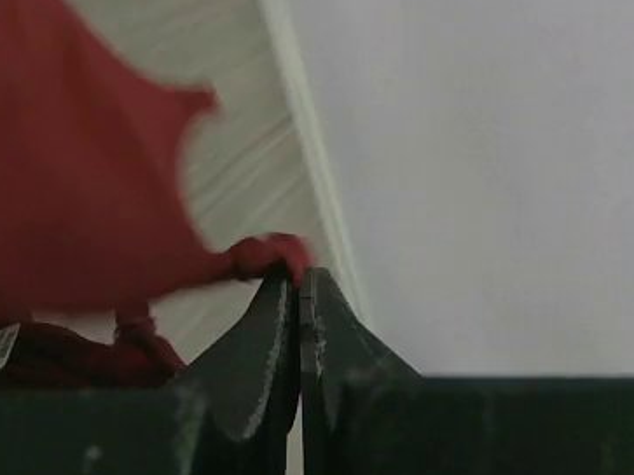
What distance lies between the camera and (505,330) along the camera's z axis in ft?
1.948

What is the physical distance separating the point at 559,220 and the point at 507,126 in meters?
0.085

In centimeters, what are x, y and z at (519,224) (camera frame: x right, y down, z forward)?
(16.0, -1.1, 54.2)

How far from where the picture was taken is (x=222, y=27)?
1.267ft

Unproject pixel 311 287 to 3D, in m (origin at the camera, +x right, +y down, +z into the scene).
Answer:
(-0.001, 0.009, 0.127)

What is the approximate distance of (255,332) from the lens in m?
0.103

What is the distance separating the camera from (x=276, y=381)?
0.087 m

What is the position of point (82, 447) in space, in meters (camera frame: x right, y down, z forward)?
(-0.011, 0.010, 0.033)

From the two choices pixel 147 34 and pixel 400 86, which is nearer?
pixel 147 34

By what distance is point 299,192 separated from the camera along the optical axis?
0.453 m

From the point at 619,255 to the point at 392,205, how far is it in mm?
181

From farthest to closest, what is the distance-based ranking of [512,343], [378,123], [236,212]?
[512,343] → [378,123] → [236,212]

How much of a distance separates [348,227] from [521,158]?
0.541ft

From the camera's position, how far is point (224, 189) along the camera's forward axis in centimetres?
37.9

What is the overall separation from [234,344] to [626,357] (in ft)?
1.755

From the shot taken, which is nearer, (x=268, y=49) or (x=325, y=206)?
(x=268, y=49)

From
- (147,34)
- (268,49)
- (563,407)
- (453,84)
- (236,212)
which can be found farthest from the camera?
(453,84)

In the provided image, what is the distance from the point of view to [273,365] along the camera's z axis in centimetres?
9.0

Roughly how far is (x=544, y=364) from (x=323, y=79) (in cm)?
30.5

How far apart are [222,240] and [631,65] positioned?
0.299 metres

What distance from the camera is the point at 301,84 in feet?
1.530

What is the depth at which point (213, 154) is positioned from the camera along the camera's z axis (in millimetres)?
373

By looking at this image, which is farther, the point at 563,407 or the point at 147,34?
the point at 147,34
